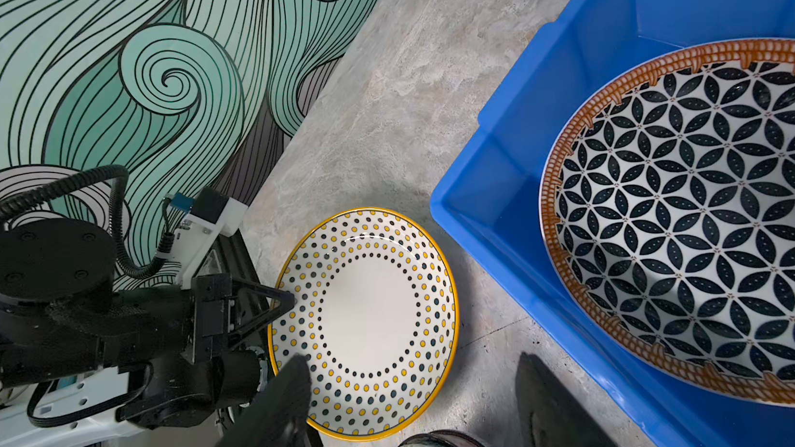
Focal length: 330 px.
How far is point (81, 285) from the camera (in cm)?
19.8
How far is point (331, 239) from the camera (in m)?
0.38
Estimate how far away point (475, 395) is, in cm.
29.4
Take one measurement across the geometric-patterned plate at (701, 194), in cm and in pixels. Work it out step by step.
Physical size ~ 20.0 cm
Edge pixels: (699, 46), (699, 386)
Apparent size = 386 - 46 = 340 px
